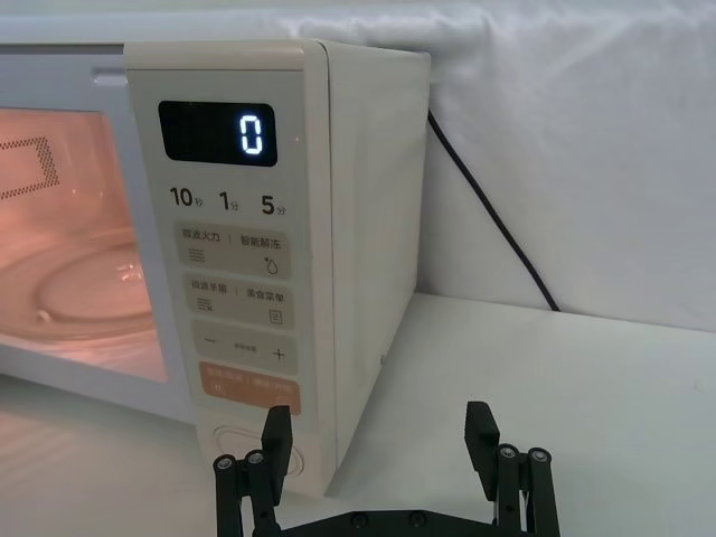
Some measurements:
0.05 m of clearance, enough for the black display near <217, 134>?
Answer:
yes
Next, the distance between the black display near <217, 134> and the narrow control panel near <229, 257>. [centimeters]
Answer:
5 cm
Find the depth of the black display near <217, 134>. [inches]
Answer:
7 in
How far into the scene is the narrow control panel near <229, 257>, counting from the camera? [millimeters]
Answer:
201 mm
